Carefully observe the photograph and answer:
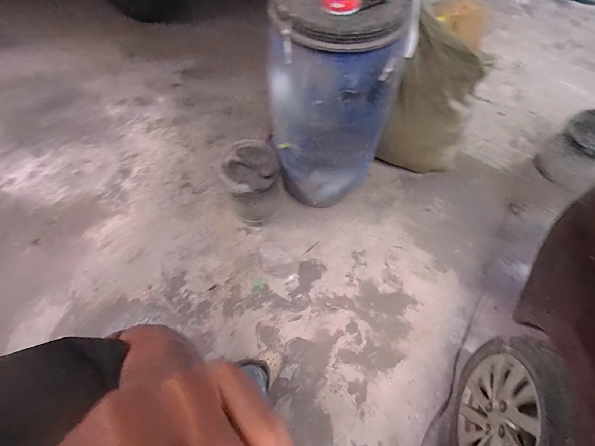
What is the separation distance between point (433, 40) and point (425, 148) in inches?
23.20

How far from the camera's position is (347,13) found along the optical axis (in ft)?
2.703

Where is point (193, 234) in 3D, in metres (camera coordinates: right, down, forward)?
(-0.544, 0.060, 1.497)

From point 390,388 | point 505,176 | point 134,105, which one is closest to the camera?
point 390,388

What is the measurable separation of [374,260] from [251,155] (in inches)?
32.05

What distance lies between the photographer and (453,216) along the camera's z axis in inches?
63.26

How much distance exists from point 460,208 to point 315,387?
1221 mm

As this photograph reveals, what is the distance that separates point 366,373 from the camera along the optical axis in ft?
4.172

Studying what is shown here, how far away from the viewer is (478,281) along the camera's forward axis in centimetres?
142.6

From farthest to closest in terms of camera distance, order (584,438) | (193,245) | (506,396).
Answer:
1. (193,245)
2. (506,396)
3. (584,438)

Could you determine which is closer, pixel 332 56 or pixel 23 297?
pixel 332 56

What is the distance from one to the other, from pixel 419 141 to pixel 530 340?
3.373ft

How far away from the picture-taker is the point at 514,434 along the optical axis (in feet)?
2.817

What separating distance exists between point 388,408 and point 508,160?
1.680 metres

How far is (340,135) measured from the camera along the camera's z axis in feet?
3.535

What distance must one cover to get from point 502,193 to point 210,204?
164.1 centimetres

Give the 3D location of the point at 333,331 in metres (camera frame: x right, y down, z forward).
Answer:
(0.165, 0.504, 1.333)

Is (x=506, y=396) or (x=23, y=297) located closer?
(x=506, y=396)

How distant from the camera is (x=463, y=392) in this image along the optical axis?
44.44 inches

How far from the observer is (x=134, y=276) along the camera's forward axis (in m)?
1.447

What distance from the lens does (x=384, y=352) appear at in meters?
1.303

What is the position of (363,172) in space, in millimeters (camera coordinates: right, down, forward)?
(317, -240, 1375)
